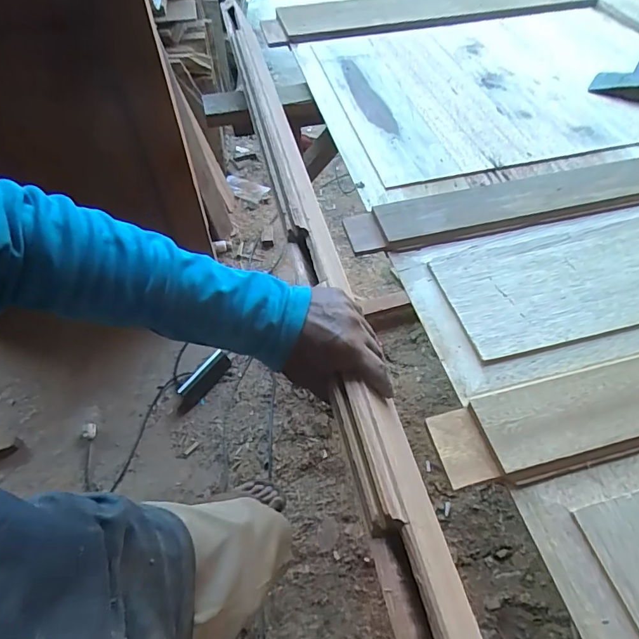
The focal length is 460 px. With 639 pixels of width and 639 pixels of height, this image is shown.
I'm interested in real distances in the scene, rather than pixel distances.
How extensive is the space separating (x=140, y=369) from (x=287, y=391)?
526 millimetres

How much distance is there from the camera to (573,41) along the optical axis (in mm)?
1074

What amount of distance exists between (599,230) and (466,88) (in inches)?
17.90

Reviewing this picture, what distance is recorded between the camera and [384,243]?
66.1 cm

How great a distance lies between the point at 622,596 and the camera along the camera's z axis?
395 millimetres

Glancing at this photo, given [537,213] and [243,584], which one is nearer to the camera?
[243,584]

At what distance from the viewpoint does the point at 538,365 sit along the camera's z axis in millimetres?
532

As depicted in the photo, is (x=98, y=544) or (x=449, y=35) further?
(x=449, y=35)

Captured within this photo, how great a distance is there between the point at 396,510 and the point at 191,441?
3.945 ft

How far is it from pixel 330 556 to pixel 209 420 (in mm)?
548

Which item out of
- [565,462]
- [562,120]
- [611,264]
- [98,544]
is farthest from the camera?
[562,120]

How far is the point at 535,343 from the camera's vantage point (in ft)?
1.776

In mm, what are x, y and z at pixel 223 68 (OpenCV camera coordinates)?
(-492, -1277, 2290)

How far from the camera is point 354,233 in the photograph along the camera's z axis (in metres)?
0.673

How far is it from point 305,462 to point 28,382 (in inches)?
39.78

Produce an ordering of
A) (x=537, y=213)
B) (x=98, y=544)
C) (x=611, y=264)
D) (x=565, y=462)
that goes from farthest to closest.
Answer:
(x=537, y=213), (x=611, y=264), (x=565, y=462), (x=98, y=544)

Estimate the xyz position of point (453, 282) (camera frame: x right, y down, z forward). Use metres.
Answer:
(0.175, -0.050, 0.601)

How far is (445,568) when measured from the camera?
14.72 inches

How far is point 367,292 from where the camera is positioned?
1683 mm

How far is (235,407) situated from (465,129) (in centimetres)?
105.4

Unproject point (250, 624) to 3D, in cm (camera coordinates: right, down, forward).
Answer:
(-15.8, 70.1, 111.8)

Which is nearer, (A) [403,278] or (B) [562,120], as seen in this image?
(A) [403,278]

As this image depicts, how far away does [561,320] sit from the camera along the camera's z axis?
56.1 centimetres
